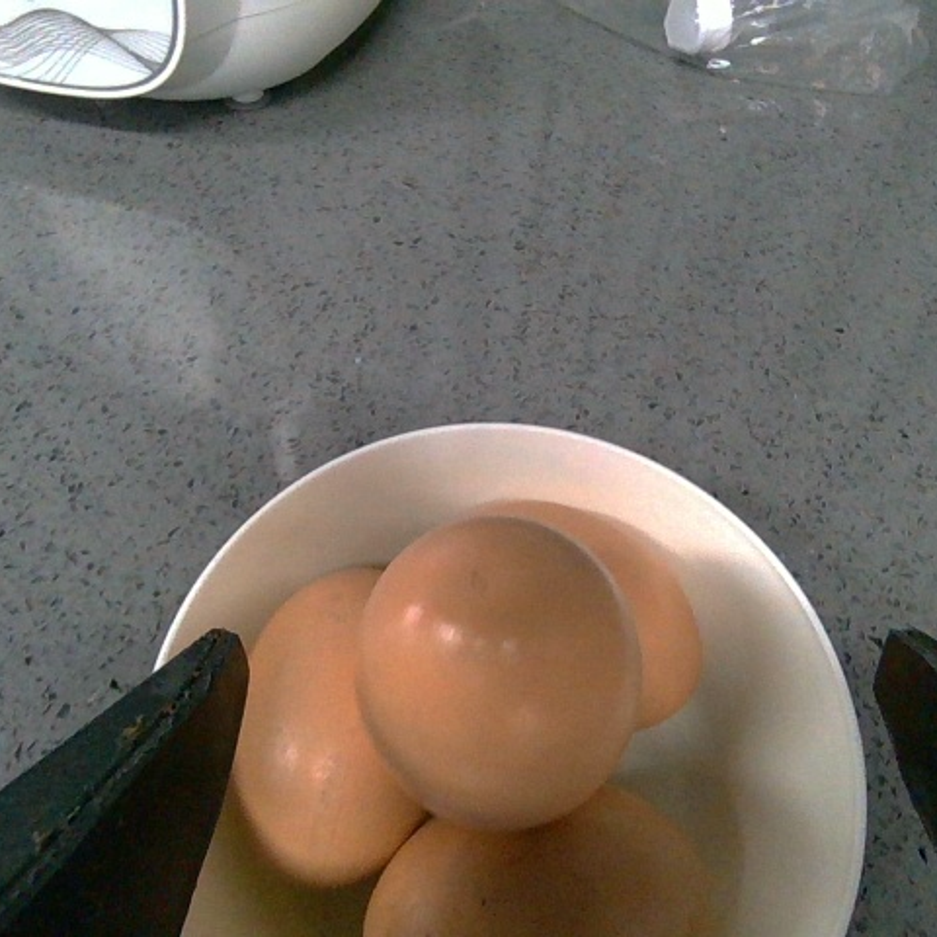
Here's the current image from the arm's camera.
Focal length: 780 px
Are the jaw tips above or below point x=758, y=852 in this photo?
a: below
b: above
b
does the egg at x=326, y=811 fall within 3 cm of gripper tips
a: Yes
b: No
b
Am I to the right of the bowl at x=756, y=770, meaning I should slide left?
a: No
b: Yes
a
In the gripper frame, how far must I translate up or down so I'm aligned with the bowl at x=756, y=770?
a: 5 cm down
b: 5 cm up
a
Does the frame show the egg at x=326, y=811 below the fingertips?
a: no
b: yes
b
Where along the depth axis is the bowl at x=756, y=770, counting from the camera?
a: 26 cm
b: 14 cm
b
